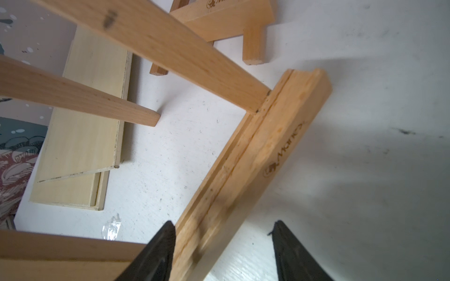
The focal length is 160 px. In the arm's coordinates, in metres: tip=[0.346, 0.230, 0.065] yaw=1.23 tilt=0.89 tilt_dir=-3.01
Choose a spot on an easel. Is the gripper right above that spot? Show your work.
Easel: pixel (283, 109)
Where the gripper would land: (224, 228)
Gap right in the picture ≈ 0.042 m
Gap up in the picture ≈ 0.062 m
Picture right, in the arm's axes = (cos(yaw), sin(yaw)) = (cos(1.23), sin(1.23)) = (0.334, 0.942)
Picture up, in the arm's axes = (-sin(yaw), cos(yaw)) = (-0.942, 0.334)
Move = gap right · picture right + gap up · picture up = 0.042 · (0.334, 0.942) + 0.062 · (-0.942, 0.334) = (-0.044, 0.060) m
Goal = tip + move = (0.346, 0.230) + (-0.044, 0.060) = (0.302, 0.290) m
Distance to move = √((-0.044)² + 0.060²) = 0.074 m
Lined up (within 0.02 m)? 0.074 ≥ 0.02, so no
